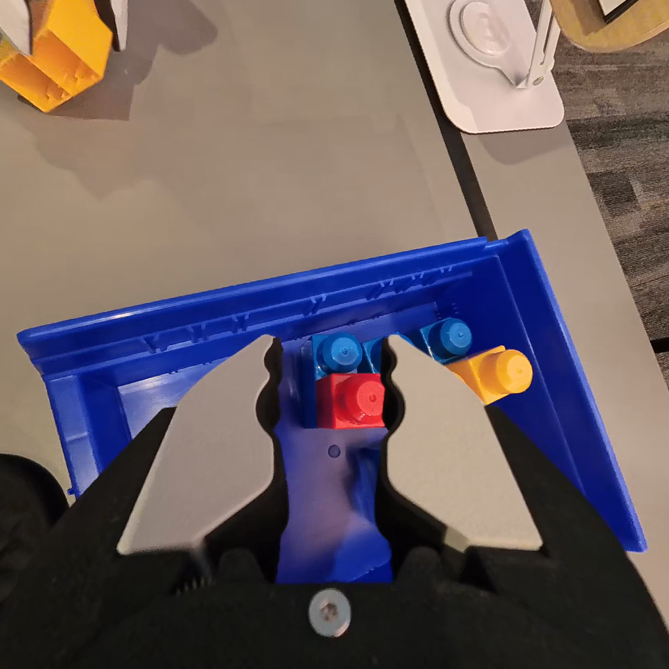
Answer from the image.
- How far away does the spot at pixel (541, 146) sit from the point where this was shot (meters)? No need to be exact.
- Roughly 0.42 meters from the viewpoint.
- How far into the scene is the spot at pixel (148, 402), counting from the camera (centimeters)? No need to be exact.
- Roughly 24 centimeters from the viewpoint.
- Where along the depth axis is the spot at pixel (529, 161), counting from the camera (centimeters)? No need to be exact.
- It's roughly 41 centimeters from the lens.
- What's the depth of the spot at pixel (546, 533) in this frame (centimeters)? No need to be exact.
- Its depth is about 6 centimeters.
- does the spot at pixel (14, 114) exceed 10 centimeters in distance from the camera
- yes
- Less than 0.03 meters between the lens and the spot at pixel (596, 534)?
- no
